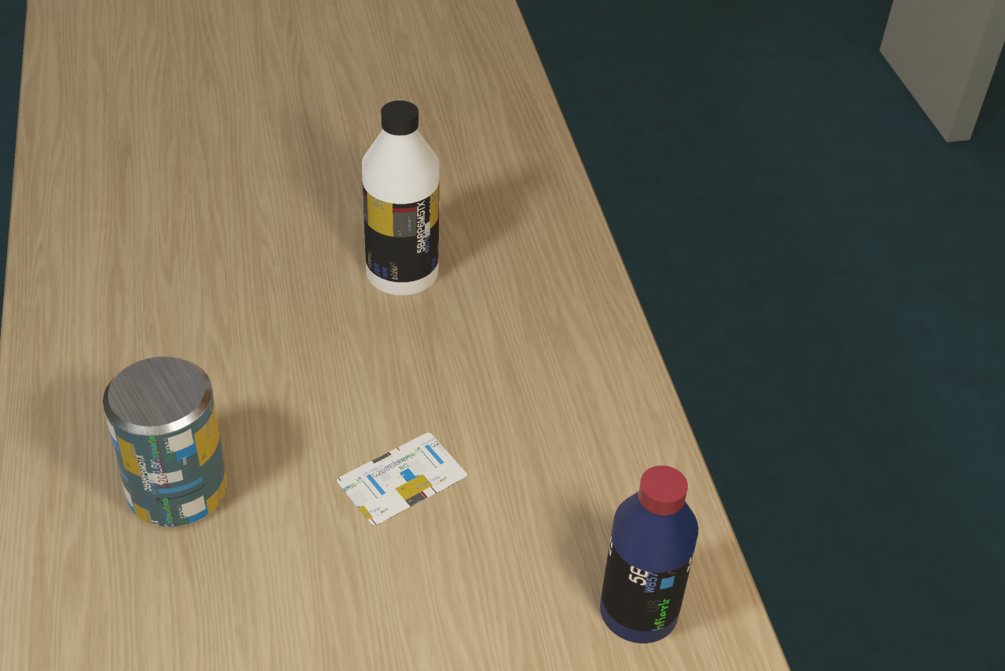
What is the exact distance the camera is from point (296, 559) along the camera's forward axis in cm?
95.8

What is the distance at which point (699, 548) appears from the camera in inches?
38.57

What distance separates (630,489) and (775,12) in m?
2.373

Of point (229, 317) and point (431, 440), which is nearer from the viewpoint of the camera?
point (431, 440)

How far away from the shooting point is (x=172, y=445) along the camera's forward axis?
0.908 metres

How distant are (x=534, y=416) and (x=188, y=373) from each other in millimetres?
282

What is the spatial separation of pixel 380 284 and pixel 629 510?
0.387 m

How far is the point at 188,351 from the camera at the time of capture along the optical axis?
43.36 inches

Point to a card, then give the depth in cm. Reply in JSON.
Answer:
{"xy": [401, 478], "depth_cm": 101.3}

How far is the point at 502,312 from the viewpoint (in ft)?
3.774

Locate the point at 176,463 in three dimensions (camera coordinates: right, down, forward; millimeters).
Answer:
(-226, 89, 922)

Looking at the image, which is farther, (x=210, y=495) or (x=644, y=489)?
(x=210, y=495)

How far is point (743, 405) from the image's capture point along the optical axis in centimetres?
224.0

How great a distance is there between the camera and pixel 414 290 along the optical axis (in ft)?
3.805

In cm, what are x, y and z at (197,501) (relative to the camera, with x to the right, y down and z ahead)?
(-22.0, 12.0, 96.0)

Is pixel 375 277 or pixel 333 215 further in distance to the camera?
pixel 333 215

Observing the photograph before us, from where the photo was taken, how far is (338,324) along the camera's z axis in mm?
1132

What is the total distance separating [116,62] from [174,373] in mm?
587
